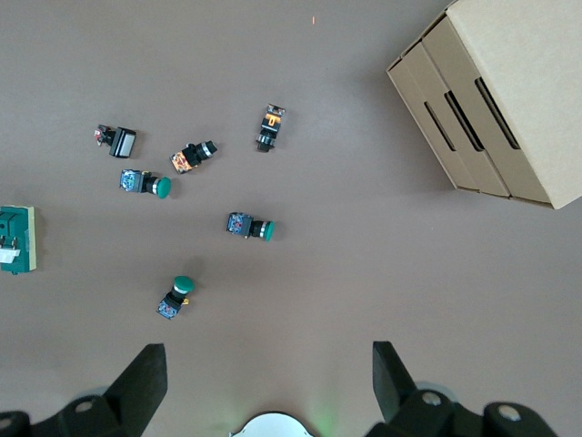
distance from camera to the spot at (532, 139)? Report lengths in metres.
0.362 meters
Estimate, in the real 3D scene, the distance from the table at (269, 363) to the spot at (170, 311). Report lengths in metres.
0.217 meters
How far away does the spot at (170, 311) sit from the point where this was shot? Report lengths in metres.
0.644 meters
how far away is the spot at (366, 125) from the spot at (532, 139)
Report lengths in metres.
0.284 meters
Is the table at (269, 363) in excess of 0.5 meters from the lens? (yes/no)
yes
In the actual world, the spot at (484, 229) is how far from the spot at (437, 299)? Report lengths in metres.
0.154 meters
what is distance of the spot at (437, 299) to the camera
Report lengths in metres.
0.661 meters
